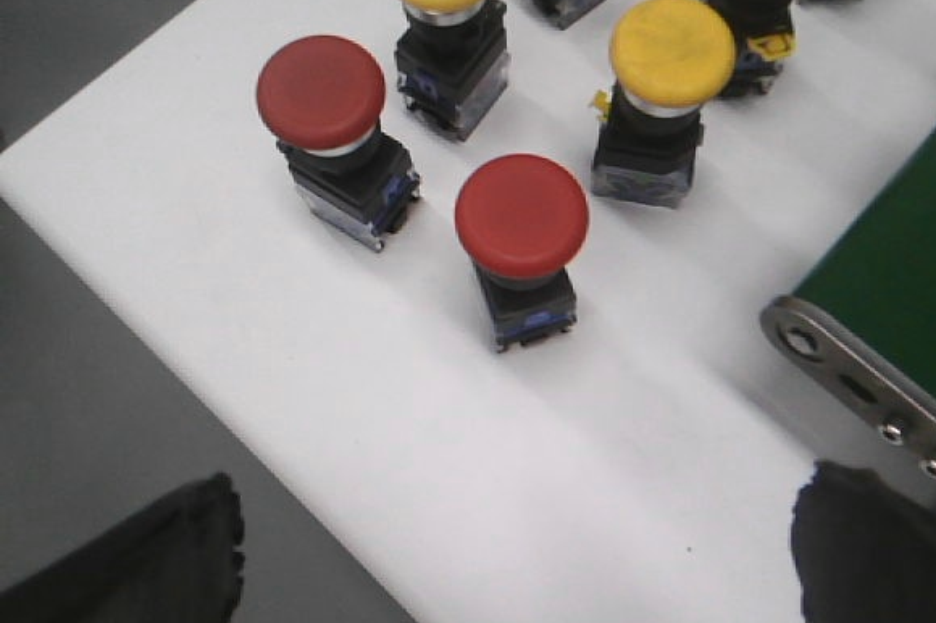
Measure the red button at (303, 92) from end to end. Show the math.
True size ≈ 3.7 cm
Edges: (257, 92), (384, 92)
Size in the image = 384 − 257 = 127 px
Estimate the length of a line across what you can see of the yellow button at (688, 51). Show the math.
True size ≈ 3.7 cm
Edges: (610, 51), (735, 51)
Size in the image = 735 − 610 = 125 px
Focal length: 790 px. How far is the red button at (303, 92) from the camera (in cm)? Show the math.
Depth = focal length × true size / size in the image = 790 × 3.7 / 127 = 23.0 cm
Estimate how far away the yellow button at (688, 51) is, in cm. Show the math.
Depth = focal length × true size / size in the image = 790 × 3.7 / 125 = 23.4 cm
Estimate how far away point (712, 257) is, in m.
0.297
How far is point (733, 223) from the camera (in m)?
0.301
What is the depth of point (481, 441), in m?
0.275
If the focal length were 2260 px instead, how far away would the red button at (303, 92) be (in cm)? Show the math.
Depth = focal length × true size / size in the image = 2260 × 3.7 / 127 = 65.8 cm
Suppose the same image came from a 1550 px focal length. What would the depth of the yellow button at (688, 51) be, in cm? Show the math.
Depth = focal length × true size / size in the image = 1550 × 3.7 / 125 = 45.9 cm
